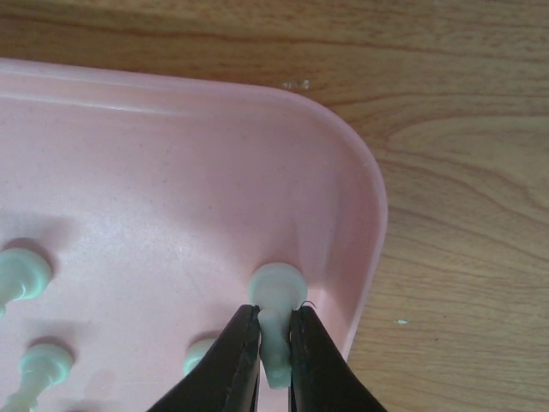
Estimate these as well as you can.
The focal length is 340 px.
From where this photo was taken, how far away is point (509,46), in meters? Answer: It's roughly 0.080 m from the lens.
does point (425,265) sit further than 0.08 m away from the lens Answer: Yes.
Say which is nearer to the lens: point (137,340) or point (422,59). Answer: That would be point (422,59).
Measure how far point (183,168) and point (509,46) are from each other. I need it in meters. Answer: I'd say 0.086 m.
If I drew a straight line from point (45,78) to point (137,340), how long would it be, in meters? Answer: About 0.084 m, straight-line.
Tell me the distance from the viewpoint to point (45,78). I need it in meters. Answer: Point (45,78) sits about 0.069 m away.
